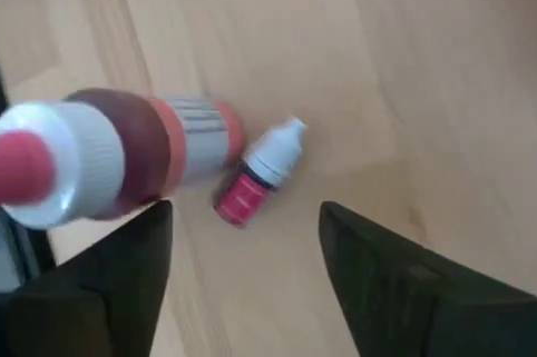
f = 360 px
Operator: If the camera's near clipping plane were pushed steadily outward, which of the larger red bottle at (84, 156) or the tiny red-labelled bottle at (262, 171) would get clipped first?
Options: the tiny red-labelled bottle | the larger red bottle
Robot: the larger red bottle
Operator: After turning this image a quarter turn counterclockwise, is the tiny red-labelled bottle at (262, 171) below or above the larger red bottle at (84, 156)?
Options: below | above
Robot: above
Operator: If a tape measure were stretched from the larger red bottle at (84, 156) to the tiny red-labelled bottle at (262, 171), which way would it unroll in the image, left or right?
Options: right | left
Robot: right
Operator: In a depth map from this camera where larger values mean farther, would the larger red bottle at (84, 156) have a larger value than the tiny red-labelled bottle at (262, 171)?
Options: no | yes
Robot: no
